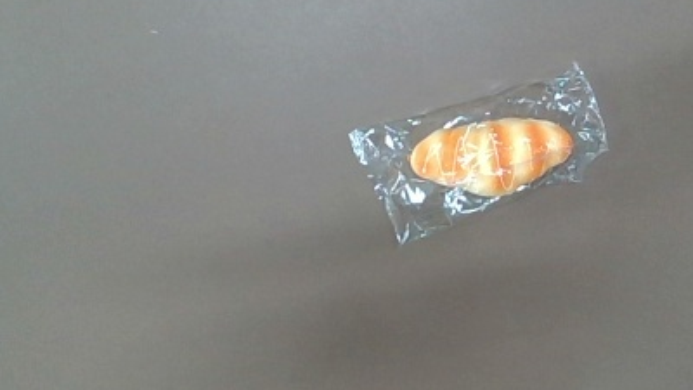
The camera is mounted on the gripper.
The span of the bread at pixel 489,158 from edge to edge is 6.1 centimeters.
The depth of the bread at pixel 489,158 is 55.3 centimeters.
